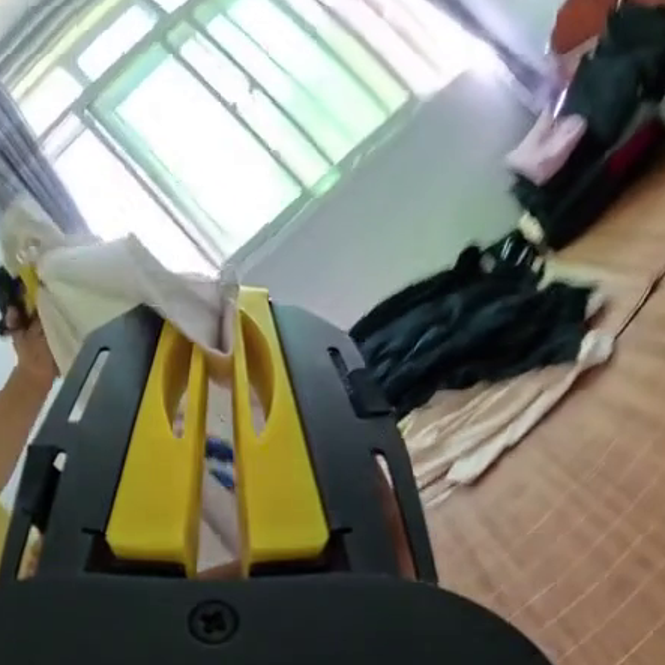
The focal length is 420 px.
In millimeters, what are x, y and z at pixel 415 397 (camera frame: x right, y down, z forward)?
(211, 161, 1056)

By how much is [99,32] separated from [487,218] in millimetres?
2458

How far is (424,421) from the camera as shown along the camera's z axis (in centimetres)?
99.2

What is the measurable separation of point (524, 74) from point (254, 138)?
5.152 feet

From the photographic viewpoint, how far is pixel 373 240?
2.138 metres

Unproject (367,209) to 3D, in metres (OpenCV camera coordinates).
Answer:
(0.193, -0.625, 2.111)

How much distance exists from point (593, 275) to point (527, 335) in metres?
0.281

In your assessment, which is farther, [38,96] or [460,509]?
[38,96]

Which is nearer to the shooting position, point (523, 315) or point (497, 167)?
point (523, 315)

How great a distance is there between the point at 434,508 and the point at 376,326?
672mm

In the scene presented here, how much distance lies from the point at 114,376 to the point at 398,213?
2.177 m

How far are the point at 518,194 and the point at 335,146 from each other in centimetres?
109.6

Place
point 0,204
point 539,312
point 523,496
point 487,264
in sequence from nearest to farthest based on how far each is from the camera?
point 523,496 → point 539,312 → point 487,264 → point 0,204

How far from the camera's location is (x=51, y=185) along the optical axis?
1.744 meters

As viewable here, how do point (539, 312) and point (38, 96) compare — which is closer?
point (539, 312)

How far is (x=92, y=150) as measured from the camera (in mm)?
1899

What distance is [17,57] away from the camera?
61.70 inches

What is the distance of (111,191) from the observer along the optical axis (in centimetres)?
196.6

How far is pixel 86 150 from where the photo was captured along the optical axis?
189.4 centimetres

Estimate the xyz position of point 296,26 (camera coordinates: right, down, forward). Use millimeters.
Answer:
(-109, -1670, 1925)

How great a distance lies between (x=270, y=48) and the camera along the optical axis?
1934 mm

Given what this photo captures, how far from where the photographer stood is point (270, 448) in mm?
75

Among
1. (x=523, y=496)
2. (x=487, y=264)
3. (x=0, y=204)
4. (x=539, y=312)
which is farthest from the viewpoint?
(x=0, y=204)
